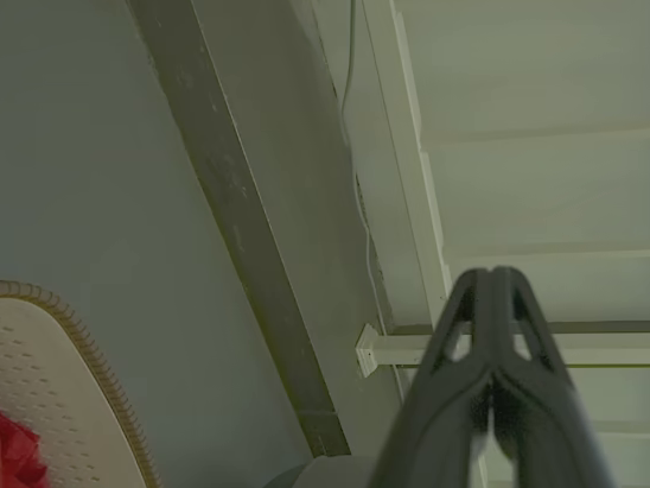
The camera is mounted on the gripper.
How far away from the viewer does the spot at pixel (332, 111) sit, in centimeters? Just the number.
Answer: 100
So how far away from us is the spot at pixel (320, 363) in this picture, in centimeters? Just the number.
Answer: 92
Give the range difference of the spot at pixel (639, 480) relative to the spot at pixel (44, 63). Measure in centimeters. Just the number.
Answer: 48
